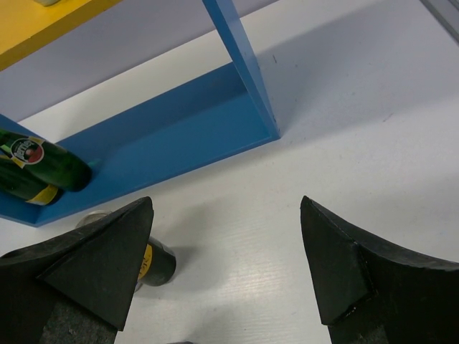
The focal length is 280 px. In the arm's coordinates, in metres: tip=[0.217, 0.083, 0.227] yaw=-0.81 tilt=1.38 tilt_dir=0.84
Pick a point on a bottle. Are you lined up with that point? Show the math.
Bottle: pixel (46, 160)
Spot straight below the gripper: (305, 268)
Error right in the picture: about -0.386 m
Error up in the picture: about 0.175 m
Picture right, in the arm's axes = (cos(yaw), sin(yaw)) = (cos(-0.81), sin(-0.81)) = (0.689, -0.724)
Picture up, in the arm's axes = (-sin(yaw), cos(yaw)) = (0.724, 0.689)
Move = error right * picture right + error up * picture up = -0.386 * (0.689, -0.724) + 0.175 * (0.724, 0.689) = (-0.139, 0.400) m
New position = tip + move = (0.217, 0.083) + (-0.139, 0.400) = (0.078, 0.483) m
Distance to move = sqrt((-0.139)^2 + 0.400^2) = 0.423 m
Lined up (within 0.02 m)? 0.423 >= 0.02, so no
